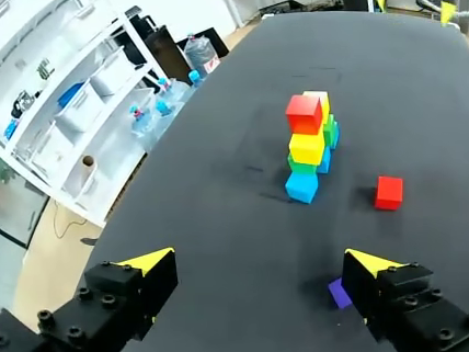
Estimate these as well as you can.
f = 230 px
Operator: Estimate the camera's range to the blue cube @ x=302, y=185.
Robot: About 27.4 cm.
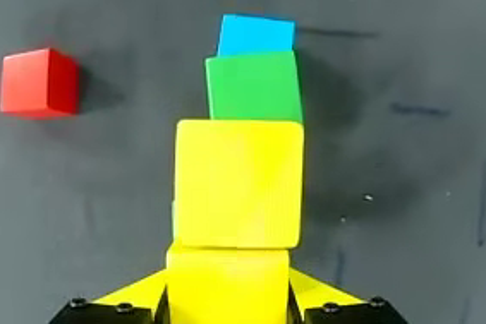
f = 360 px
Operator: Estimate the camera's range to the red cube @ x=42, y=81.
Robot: About 14.9 cm.
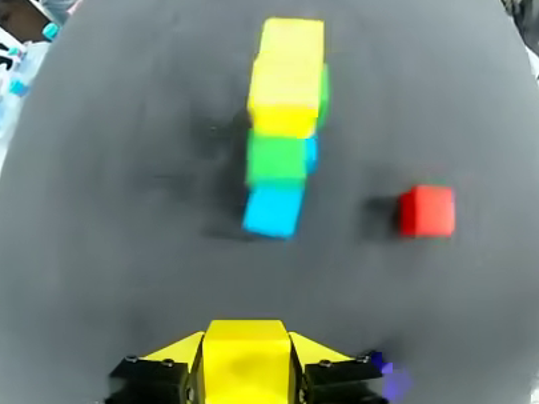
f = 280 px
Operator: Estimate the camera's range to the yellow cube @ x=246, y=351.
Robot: About 9.1 cm.
